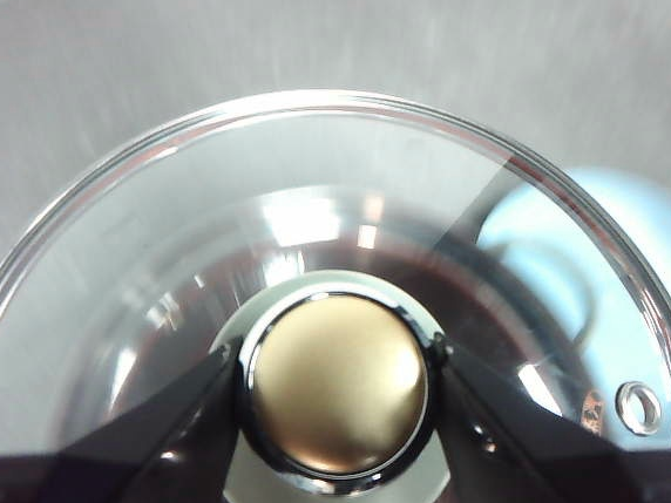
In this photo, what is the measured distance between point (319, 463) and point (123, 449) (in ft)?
0.122

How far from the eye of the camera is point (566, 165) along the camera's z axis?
461 millimetres

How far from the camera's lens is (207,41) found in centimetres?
51.9

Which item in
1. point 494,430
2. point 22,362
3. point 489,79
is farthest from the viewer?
point 489,79

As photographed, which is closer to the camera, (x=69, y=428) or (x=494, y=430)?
(x=494, y=430)

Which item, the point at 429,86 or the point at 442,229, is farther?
the point at 429,86

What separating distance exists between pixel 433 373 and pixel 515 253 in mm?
84

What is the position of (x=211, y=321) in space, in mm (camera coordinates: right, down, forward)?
(-43, 24, 185)

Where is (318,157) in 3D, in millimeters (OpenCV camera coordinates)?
(-14, -75, 422)

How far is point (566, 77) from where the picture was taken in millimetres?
505

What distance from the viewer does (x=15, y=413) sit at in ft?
1.187

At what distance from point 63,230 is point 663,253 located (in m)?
0.419

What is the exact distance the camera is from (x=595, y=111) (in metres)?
0.487

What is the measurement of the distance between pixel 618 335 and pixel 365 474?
111 millimetres

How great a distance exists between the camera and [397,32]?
53.1 cm

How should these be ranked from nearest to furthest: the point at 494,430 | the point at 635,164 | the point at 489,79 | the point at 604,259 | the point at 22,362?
the point at 494,430 → the point at 604,259 → the point at 22,362 → the point at 635,164 → the point at 489,79

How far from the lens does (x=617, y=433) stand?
0.163 metres

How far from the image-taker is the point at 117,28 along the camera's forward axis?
1.714 feet

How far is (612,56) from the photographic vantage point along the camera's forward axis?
51.8cm

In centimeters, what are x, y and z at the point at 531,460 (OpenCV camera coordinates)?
(2.8, 3.0, 7.6)

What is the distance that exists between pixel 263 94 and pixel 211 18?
0.371ft

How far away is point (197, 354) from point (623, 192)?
40.2 centimetres

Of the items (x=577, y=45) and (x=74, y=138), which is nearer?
(x=74, y=138)
